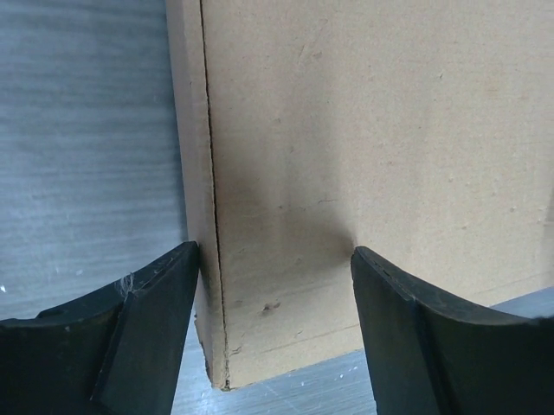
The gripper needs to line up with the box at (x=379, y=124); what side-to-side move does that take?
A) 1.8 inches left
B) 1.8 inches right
B) 1.8 inches right

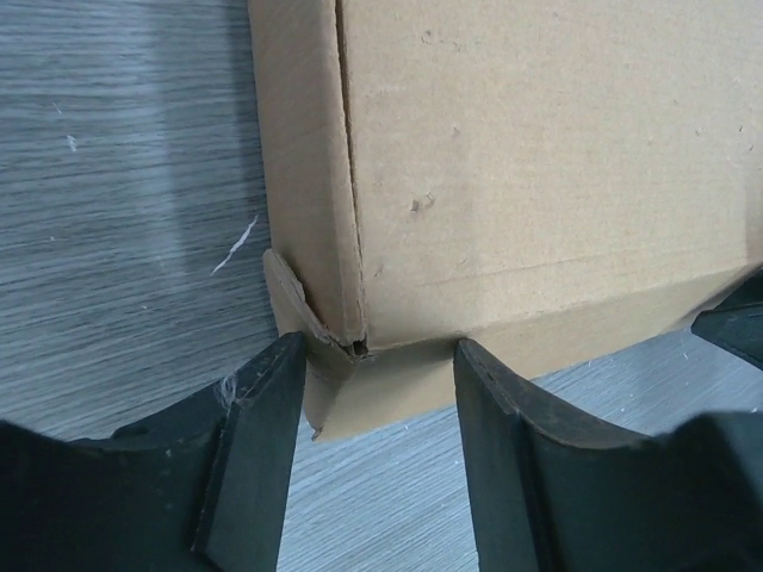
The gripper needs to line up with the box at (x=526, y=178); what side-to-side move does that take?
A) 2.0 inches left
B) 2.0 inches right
B) 2.0 inches right

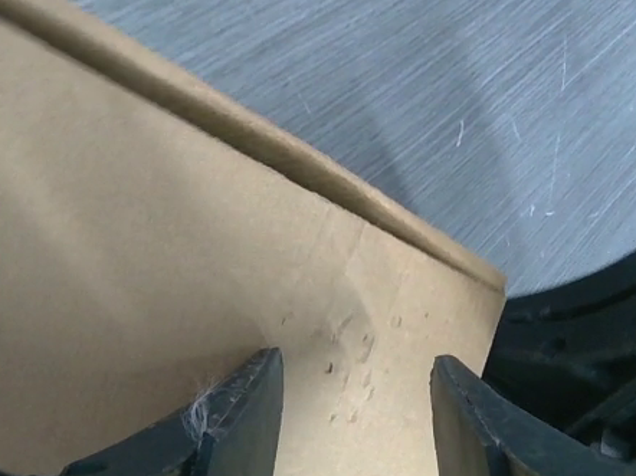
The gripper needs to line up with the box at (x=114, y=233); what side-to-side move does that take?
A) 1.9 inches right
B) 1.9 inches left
B) 1.9 inches left

